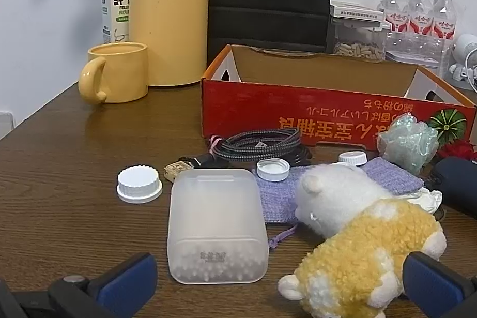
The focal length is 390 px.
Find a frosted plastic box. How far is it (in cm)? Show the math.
Pixel: (217, 224)
Opposite edges: (168, 227), (265, 225)
Size in pixels = √((265 − 168)² + (227 − 225)²) = 97 px
Actual size ≈ 6.3 cm
Depth = focal length × actual size / size in pixels = 390 × 6.3 / 97 = 25.3 cm
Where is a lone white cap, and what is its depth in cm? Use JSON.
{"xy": [140, 182], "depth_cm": 31.3}
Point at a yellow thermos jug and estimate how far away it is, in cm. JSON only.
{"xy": [171, 6], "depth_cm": 56.2}
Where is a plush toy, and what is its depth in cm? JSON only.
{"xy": [361, 250], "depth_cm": 20.2}
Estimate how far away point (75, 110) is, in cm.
50.0
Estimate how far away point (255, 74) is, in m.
0.63
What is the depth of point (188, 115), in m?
0.51
